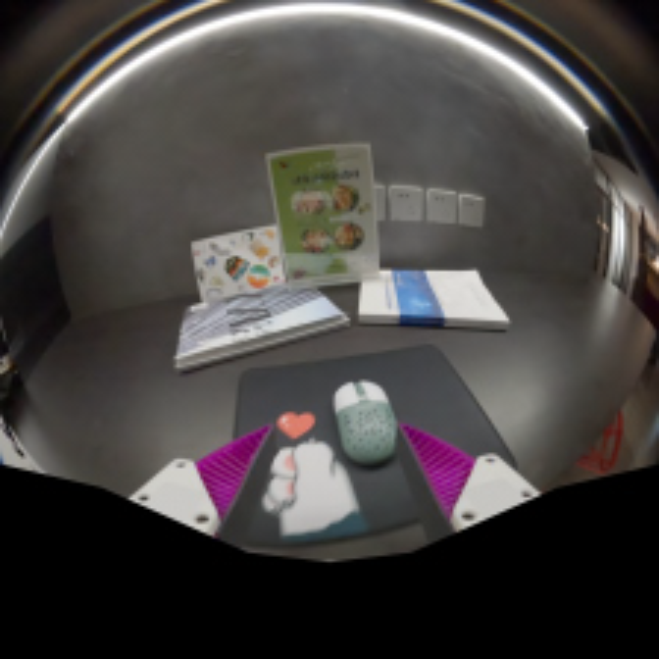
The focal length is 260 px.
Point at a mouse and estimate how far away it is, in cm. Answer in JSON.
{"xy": [366, 422], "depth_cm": 23.6}
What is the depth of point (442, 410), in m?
0.277
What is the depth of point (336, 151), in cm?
42.8
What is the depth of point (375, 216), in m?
0.509
